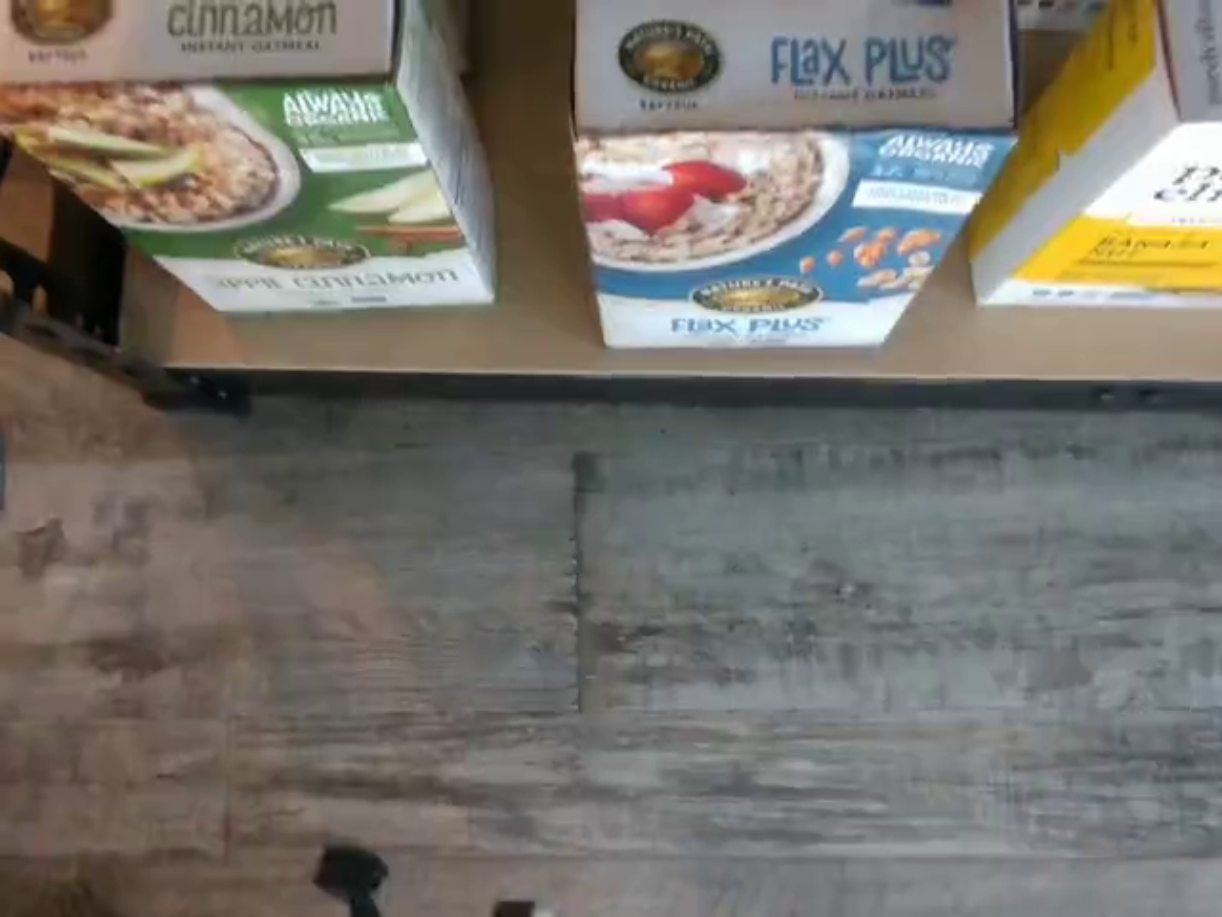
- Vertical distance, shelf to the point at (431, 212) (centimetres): 11
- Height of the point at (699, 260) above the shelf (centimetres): 12
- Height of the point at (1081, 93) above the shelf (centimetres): 14
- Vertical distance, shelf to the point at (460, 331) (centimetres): 0
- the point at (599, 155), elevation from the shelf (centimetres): 19
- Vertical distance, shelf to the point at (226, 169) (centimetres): 16
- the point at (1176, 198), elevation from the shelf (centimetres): 14
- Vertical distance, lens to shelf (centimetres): 51
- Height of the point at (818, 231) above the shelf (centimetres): 14
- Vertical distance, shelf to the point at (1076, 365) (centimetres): 0
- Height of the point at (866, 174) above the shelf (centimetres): 17
